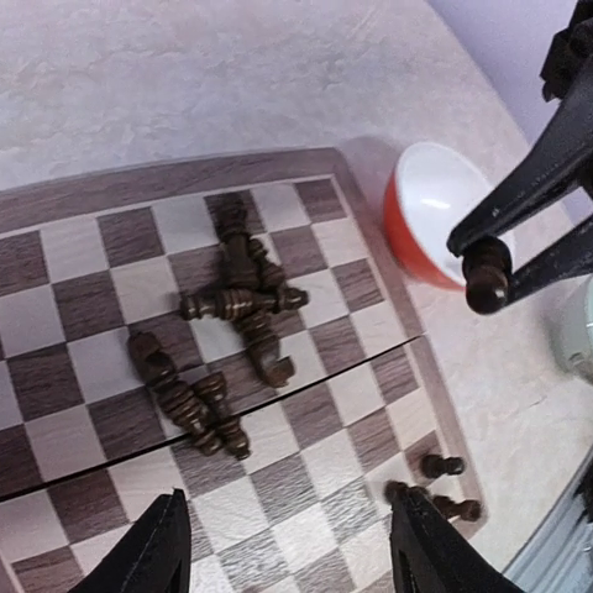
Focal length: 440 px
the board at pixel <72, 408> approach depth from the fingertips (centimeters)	7.5
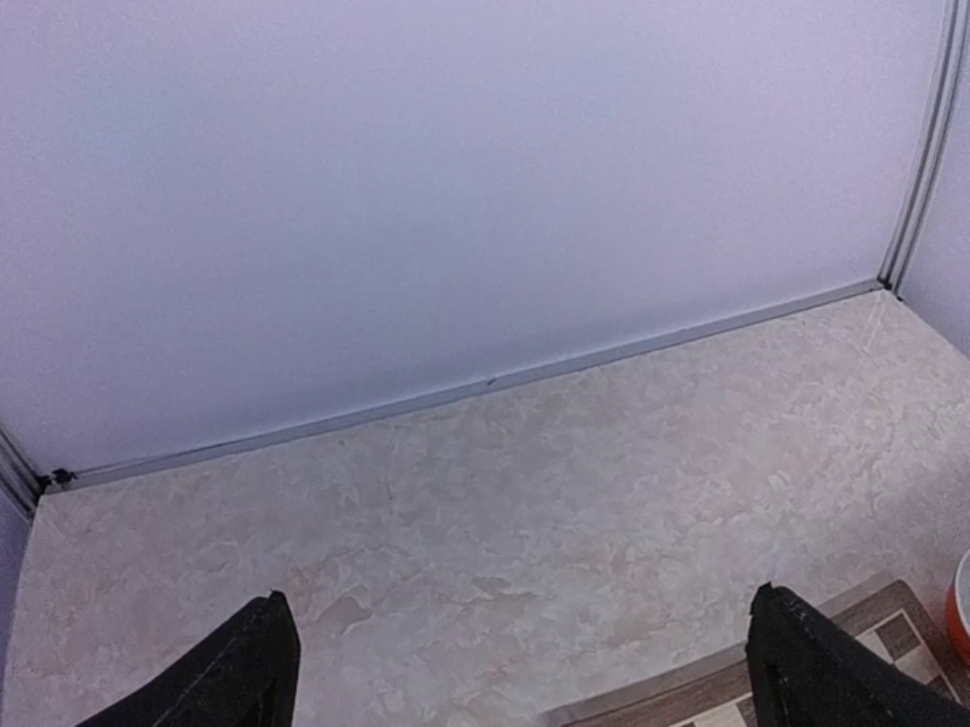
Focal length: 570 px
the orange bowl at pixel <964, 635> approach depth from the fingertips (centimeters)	9.2
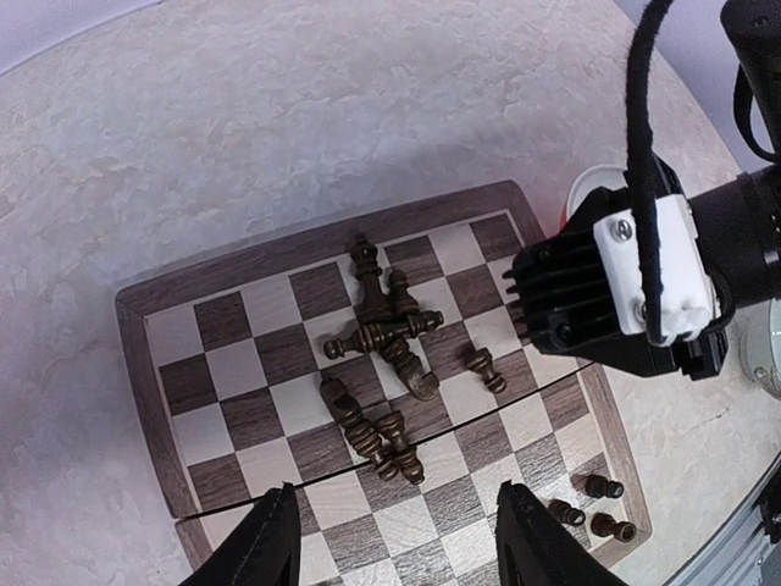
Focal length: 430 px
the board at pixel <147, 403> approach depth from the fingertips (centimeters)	10.7
